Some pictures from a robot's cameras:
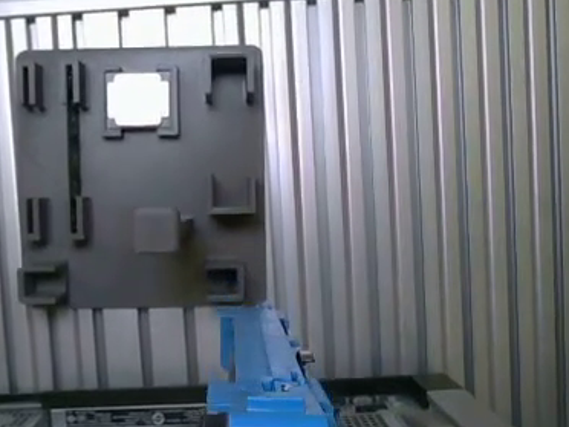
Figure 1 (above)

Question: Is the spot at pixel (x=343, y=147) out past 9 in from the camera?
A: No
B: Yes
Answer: B

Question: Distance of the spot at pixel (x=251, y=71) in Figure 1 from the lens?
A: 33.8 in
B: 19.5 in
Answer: B

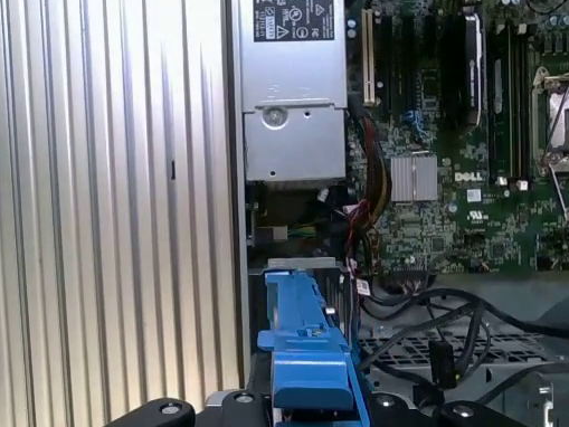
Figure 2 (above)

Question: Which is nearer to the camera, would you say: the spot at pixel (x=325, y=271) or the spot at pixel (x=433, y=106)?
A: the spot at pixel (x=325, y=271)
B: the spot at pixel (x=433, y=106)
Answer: A

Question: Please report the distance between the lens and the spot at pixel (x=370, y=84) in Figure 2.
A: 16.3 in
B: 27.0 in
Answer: A

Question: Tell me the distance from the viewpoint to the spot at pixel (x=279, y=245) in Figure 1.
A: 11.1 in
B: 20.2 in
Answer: B

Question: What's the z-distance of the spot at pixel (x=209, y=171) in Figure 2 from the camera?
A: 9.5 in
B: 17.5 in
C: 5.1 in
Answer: B

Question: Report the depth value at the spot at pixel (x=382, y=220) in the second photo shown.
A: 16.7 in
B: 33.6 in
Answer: A

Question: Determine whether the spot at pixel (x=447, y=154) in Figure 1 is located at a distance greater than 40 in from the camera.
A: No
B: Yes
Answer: A

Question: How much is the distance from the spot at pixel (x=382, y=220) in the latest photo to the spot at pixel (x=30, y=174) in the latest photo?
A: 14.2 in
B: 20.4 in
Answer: A

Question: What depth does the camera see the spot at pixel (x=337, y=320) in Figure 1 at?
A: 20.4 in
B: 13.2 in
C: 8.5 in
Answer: A

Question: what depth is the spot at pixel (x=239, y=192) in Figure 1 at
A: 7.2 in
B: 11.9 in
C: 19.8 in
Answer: C

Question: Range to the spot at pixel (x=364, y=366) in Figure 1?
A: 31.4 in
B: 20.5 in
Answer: B

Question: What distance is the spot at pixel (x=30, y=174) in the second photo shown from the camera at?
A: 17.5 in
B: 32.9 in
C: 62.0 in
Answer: A

